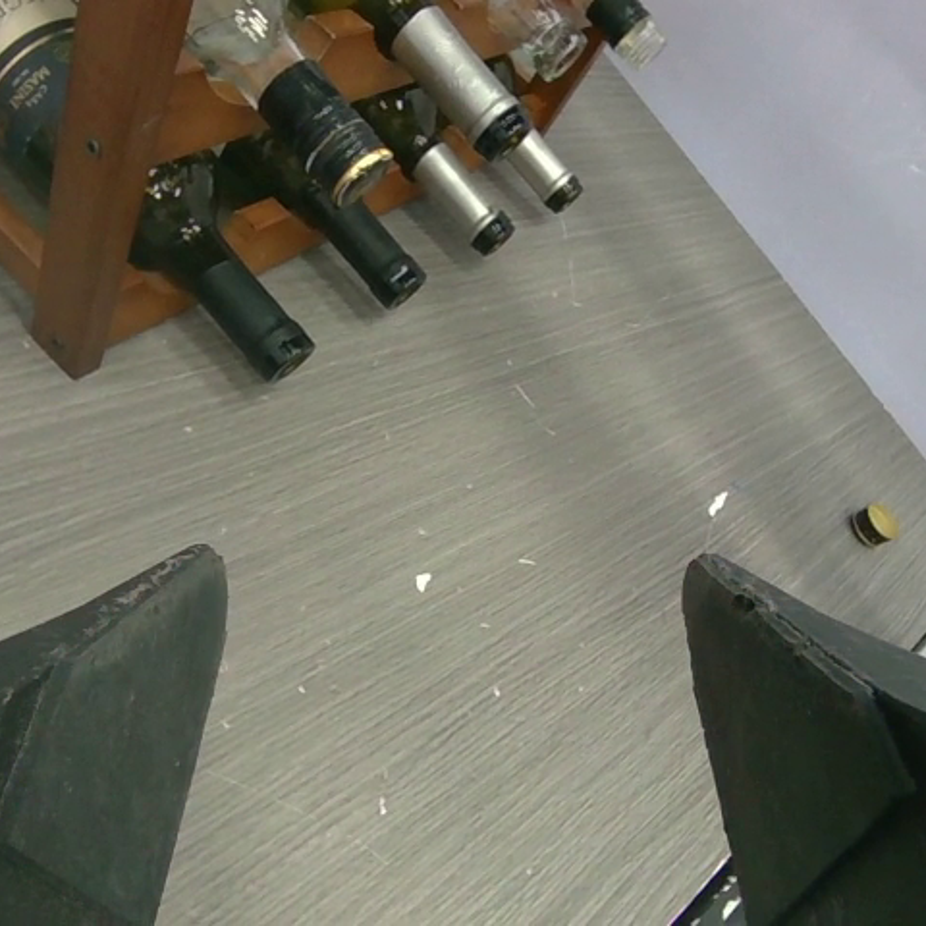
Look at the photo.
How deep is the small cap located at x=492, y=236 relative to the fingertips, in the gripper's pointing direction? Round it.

14 inches

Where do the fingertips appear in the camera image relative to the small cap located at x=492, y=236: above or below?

below

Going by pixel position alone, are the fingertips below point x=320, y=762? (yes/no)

no

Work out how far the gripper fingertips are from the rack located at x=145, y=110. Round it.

8 inches

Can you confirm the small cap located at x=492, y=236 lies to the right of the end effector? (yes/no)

yes

